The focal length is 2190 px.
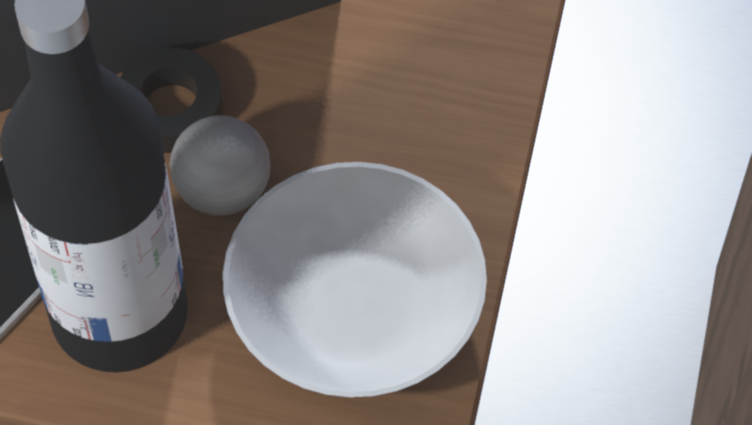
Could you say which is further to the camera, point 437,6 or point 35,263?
point 437,6

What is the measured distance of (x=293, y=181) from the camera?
3.980 ft

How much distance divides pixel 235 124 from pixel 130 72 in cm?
8.9

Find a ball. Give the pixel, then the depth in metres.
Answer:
[220,165], 1.190 metres

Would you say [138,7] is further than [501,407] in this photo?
No

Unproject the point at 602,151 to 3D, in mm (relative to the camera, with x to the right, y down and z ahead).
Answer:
(222, -60, 2149)

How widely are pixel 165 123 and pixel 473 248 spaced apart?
0.191 metres

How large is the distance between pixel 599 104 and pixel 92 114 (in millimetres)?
1232

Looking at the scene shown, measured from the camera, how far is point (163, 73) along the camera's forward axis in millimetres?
1264

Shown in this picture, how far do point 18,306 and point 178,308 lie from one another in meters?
0.092

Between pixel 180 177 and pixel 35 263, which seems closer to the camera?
pixel 35 263

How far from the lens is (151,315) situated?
1145 millimetres

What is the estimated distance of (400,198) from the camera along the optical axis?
4.006 feet

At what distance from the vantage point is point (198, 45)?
128.6 cm

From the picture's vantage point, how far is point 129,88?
1.031 m

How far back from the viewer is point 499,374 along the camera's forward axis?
2034 millimetres

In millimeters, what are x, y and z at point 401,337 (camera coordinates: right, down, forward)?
(14, 68, 1194)

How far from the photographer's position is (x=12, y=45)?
1.215 meters
